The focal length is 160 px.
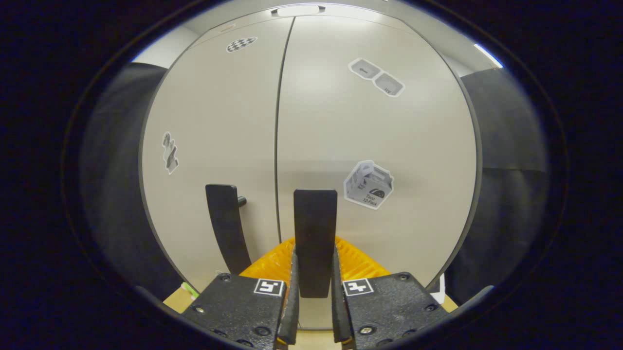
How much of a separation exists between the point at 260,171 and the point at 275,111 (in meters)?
0.07

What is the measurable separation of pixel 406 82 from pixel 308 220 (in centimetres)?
19.3

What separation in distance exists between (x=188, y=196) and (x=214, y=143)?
0.270ft

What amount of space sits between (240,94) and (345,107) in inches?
4.47

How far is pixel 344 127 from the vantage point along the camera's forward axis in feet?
0.43

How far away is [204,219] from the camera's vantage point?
14.7cm

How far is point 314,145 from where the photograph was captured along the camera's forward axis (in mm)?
135

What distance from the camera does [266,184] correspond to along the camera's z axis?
0.14 metres

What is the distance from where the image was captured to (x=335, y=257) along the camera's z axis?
3.81 inches

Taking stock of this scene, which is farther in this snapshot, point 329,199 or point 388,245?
point 388,245

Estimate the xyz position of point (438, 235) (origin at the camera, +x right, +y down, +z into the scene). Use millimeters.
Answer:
(161, 83, 139)

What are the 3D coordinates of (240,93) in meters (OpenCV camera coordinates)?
(-0.080, -0.106, 0.132)

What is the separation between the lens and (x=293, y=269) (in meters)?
0.08

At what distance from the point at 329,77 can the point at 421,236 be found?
8.82 inches

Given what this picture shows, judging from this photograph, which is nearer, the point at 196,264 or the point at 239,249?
the point at 239,249

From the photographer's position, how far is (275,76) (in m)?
0.13

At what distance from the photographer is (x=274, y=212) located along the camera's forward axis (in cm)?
14.7

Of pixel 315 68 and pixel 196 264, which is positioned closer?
pixel 315 68

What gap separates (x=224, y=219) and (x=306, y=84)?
16.0 centimetres

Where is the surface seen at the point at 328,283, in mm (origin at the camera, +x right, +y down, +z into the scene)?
(13, 107, 109)

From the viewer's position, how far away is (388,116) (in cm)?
12.8
